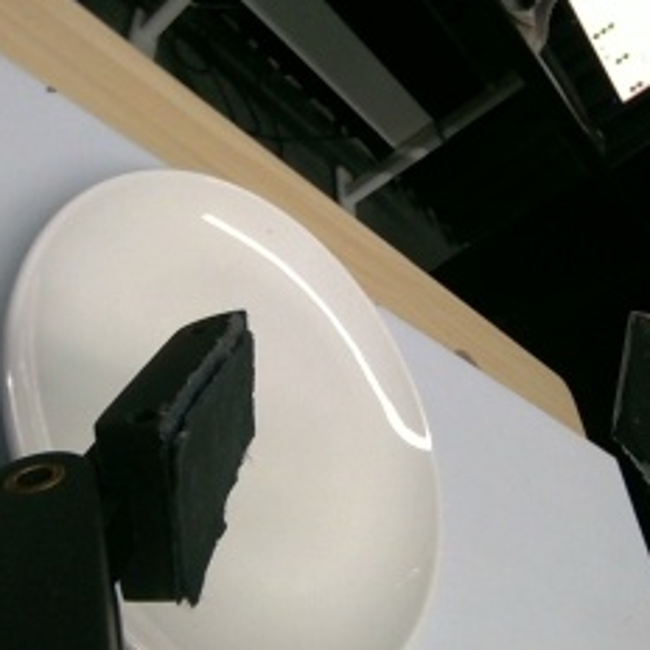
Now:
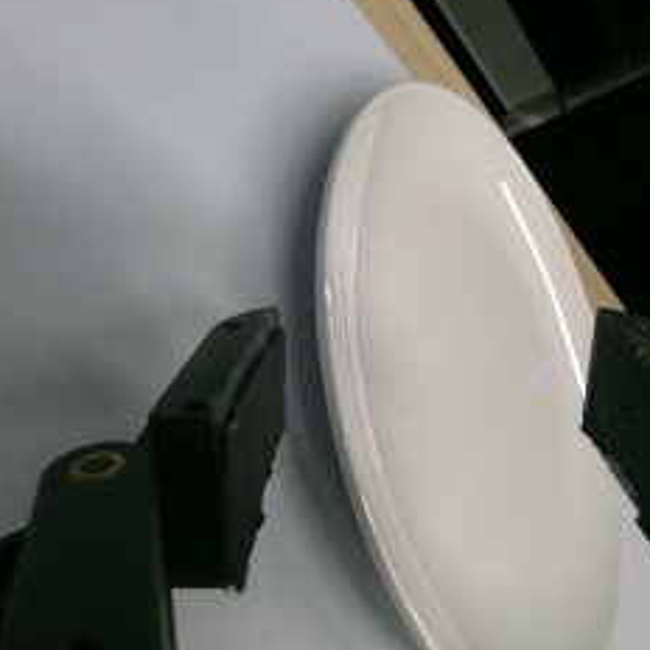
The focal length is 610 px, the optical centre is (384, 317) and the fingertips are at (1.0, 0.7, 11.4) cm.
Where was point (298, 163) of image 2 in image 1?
[4, 250]
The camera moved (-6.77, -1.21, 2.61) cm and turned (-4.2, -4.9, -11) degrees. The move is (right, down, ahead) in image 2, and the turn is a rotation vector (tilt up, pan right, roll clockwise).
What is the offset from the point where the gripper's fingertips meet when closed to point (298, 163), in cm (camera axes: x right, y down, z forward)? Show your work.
Match in image 1: (4, 250)
Lens distortion: small
Corrected for the turn = (4, 250) rotated by (4.2, 4.9, 11) degrees = (91, 144)
Disparity in x = 91 - 298 = -207 px
Pixels from centre = 91 - 384 = -293 px
Depth = (focal length * move right - pixels from centre * move ahead) / disparity = (610 * (-6.77) - (-293) * 2.61) / (-207) = (-4129.7 - (-764.73)) / (-207) = -3364.97 / (-207) = 16.3 cm
Right of the camera = (x - centre x) * depth / focal length = (298 - 384) * 16.3 / 610 = -2.3 cm
Down from the camera = (y - centre y) * depth / focal length = (163 - 317) * 16.3 / 610 = -4.1 cm
From the fingertips = (right, down, depth) - fingertips = (-2.3, -4.1, 16.3) - (1.0, 0.7, 11.4) = (-3.3, -4.8, 4.9) cm
Would closing now pinch that exact spot? no
